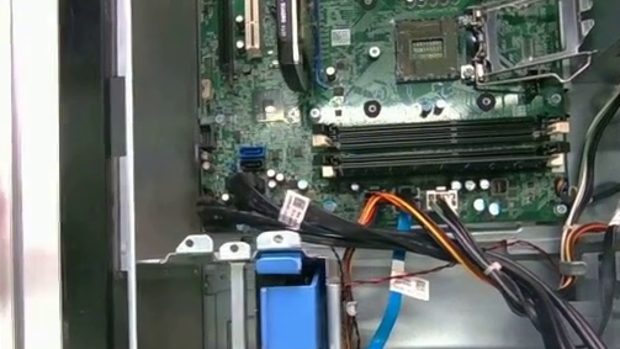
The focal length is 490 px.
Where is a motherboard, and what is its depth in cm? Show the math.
Pixel: (364, 69)
Edges: (201, 84), (565, 84)
Apparent size = 565 − 201 = 364 px
Physical size ≈ 24.4 cm
Depth = focal length × physical size ÷ apparent size = 490 × 24.4 ÷ 364 = 32.8 cm
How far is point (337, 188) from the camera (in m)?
0.331
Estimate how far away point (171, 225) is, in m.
0.259
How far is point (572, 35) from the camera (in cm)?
29.5
